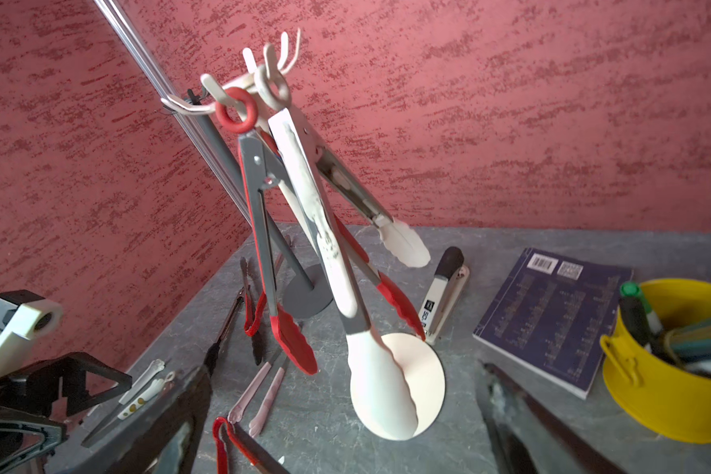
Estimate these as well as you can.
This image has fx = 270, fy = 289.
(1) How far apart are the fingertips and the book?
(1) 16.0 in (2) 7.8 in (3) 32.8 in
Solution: 1
